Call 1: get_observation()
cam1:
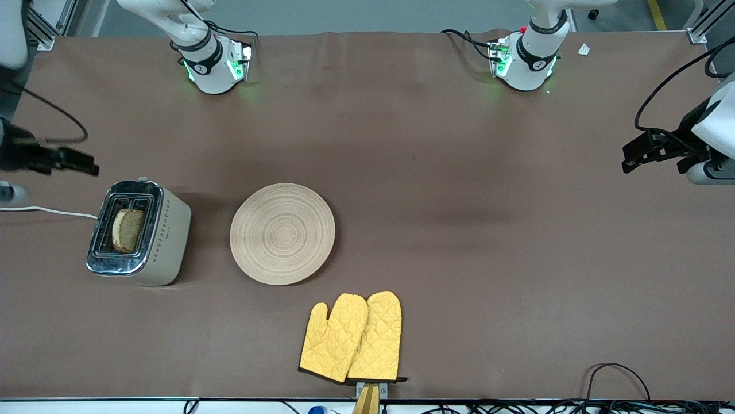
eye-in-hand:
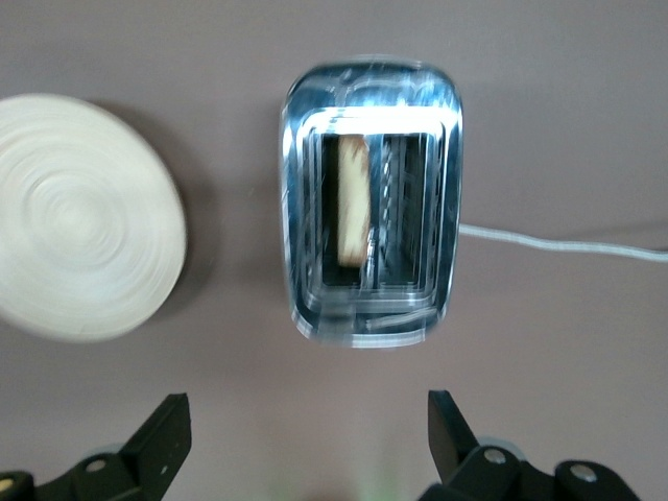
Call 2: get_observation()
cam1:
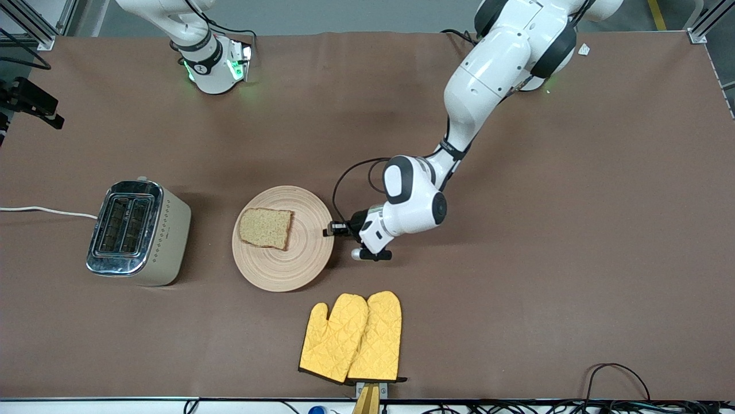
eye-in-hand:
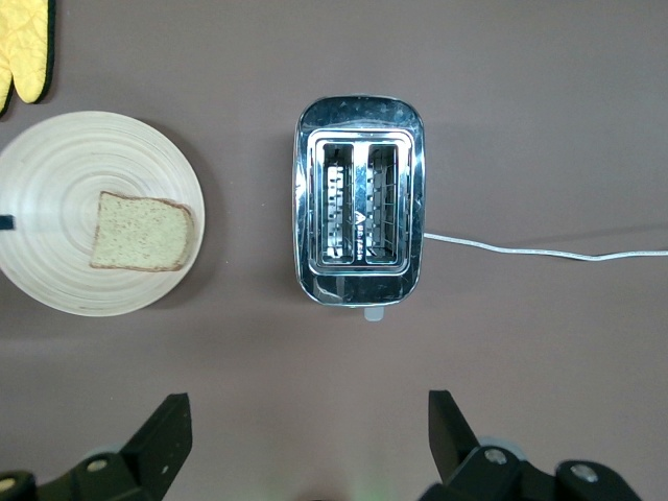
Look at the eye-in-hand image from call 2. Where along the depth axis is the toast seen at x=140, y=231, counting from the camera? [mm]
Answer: 630mm.
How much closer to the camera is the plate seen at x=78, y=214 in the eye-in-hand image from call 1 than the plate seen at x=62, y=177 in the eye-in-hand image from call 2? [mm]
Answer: 93mm.
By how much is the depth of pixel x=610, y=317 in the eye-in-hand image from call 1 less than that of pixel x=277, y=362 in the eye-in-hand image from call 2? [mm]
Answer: 108mm.
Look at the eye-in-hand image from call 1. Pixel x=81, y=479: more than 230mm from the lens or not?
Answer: Nope.
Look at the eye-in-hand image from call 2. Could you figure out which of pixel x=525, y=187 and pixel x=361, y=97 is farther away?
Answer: Pixel x=525, y=187.
